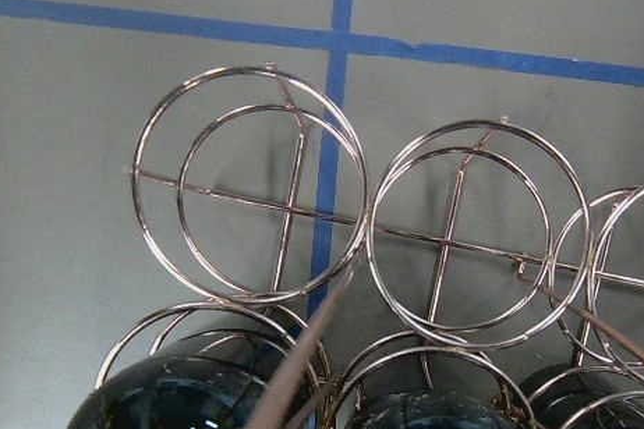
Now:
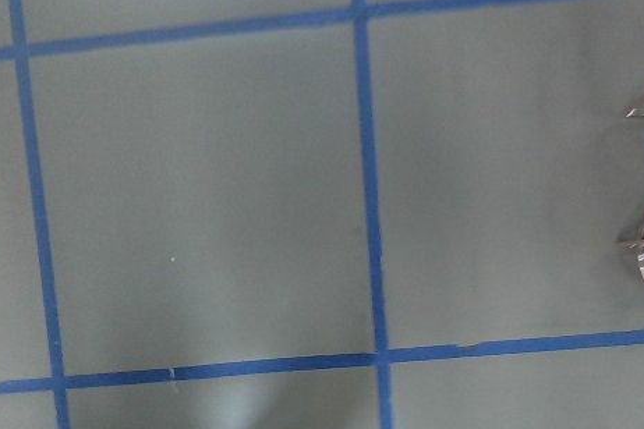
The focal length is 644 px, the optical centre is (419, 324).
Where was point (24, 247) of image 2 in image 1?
out of view
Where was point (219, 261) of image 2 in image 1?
out of view
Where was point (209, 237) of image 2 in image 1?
out of view
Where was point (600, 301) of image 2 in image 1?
hidden
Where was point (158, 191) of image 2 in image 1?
out of view
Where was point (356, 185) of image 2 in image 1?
out of view
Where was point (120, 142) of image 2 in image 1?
out of view
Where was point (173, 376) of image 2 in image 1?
out of view
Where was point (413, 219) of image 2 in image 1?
out of view
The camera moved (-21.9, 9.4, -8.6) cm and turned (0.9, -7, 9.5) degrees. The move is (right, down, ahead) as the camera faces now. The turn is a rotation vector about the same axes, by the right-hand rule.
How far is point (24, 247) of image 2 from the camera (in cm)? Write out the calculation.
Match in image 1: out of view, so can't triangulate
Estimated depth ≈ 47.1 cm
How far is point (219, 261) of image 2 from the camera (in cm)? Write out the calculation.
Match in image 1: out of view, so can't triangulate
Estimated depth ≈ 46.6 cm
